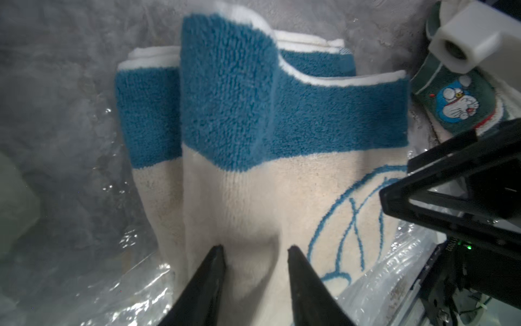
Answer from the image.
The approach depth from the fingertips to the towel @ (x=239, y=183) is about 1 centimetre.
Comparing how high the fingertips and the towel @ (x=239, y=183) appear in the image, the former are lower.
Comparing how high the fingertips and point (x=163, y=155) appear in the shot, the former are lower.
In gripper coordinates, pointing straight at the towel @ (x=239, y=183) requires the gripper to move up.
